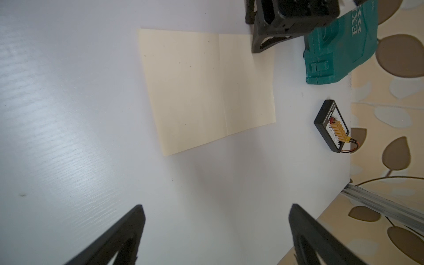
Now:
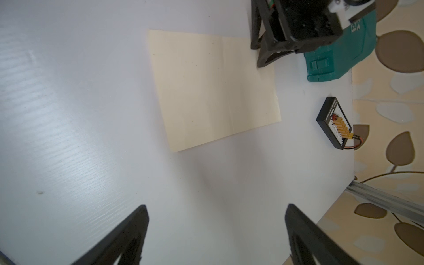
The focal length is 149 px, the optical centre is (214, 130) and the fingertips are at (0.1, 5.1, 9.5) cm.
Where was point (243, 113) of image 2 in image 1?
[239, 113]
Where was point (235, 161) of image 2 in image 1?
[230, 162]
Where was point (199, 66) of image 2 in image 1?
[194, 66]
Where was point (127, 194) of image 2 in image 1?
[118, 196]
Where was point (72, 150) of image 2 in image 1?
[57, 150]
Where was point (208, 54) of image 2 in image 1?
[203, 53]
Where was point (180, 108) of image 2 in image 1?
[173, 110]
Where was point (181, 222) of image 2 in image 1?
[177, 223]
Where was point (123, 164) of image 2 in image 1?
[113, 166]
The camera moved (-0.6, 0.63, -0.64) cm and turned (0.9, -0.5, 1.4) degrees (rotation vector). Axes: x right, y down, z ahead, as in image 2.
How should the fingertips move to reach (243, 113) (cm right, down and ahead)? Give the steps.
Same point in image 1: (239, 113)
Lens distortion: small
With the camera's turn undone = (239, 113) rotated by (-0.9, 0.5, -1.4) degrees = (240, 115)
Parallax in x = 240 − 243 = -3 px, too small to triangulate
Depth ≈ 26.7 cm
Right of the camera = (x − centre x) × depth / focal length = (243 − 214) × 26.7 / 149 = 5.2 cm
Down from the camera = (y − centre y) × depth / focal length = (113 − 130) × 26.7 / 149 = -3.0 cm
From the fingertips = (right, down, depth) − fingertips = (5.2, -3.0, 26.7) − (0.1, 5.1, 9.5) = (5.1, -8.1, 17.2) cm
Between the fingers? no
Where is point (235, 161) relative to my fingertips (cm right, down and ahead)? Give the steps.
Same point in image 1: (230, 162)
Lens distortion: small
With the camera's turn undone = (230, 162) rotated by (-0.9, 0.5, -1.4) degrees = (232, 164)
Parallax in x = 232 − 235 = -3 px, too small to triangulate
Depth ≈ 27.3 cm
Right of the camera ≈ 3.9 cm
Down from the camera ≈ 5.3 cm
From the fingertips = (right, down, depth) − fingertips = (3.9, 5.3, 27.3) − (0.1, 5.1, 9.5) = (3.8, 0.2, 17.8) cm
Between the fingers? no
